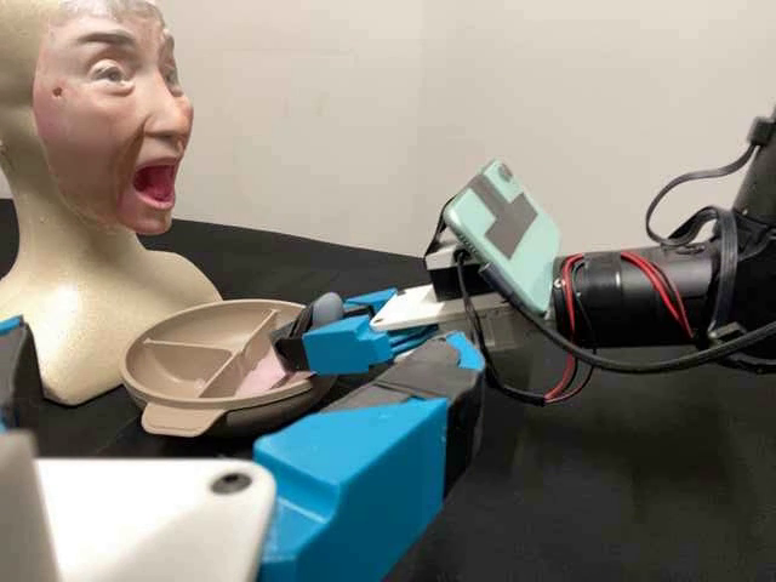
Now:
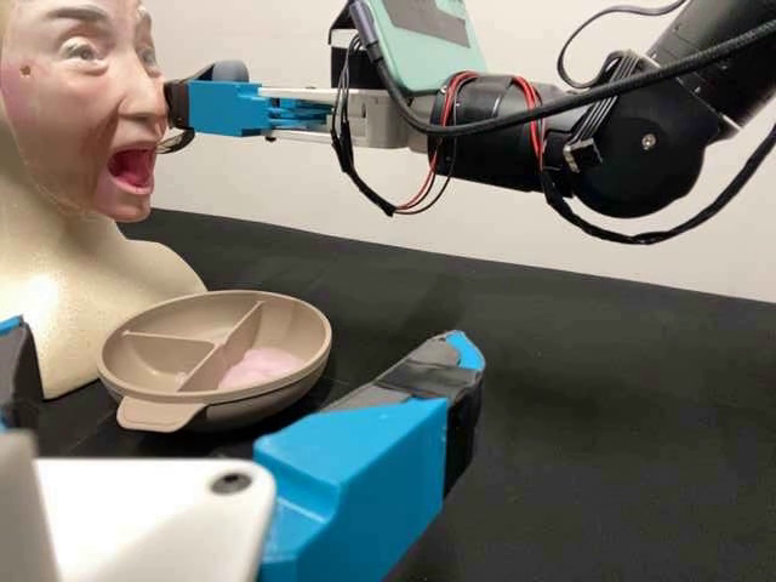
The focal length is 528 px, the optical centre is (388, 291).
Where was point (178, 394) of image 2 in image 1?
[198, 400]
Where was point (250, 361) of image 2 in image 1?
[266, 369]
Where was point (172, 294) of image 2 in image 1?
[190, 303]
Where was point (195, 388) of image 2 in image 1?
[214, 395]
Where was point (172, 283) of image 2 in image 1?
[190, 293]
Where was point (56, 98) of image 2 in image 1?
[85, 118]
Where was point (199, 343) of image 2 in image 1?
[217, 351]
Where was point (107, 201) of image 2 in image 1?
[131, 215]
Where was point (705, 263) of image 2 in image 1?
hidden
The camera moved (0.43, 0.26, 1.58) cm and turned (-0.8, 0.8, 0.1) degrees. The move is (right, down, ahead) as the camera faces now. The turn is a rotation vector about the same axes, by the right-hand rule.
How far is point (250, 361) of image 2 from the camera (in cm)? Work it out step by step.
Same point in image 1: (266, 369)
Lens distortion: small
With the camera's turn undone = (266, 369) rotated by (0.8, -0.8, -0.1) degrees = (259, 362)
Shift in x = 259 - 250 = 9 px, too small to triangulate
Estimated depth ~ 53.5 cm
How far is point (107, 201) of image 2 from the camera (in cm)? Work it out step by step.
Same point in image 1: (131, 215)
Lens distortion: small
With the camera's turn undone = (131, 215) rotated by (0.8, -0.8, -0.1) degrees = (121, 207)
Shift in x = 121 - 107 = 14 px
Pixels from centre = 121 - 388 = -267 px
Depth = (focal length * move right - pixels from centre * move ahead) / shift = (528 * 0.43 - (-267) * 1.58) / 14 = (227.04 - (-421.86)) / 14 = 648.9 / 14 = 46.4 cm
